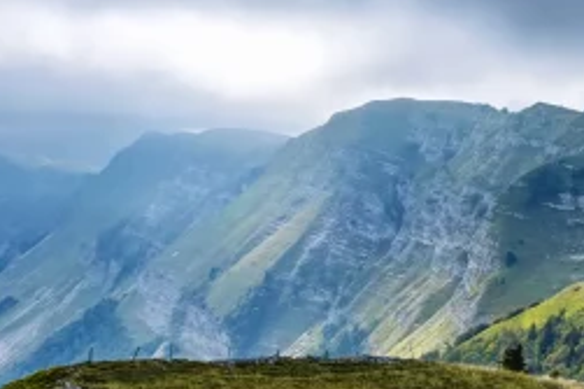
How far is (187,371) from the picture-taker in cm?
5936

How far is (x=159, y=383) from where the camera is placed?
185ft

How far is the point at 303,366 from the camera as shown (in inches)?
2498

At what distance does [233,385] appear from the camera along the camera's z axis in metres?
57.4

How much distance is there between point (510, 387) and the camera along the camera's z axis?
61235mm
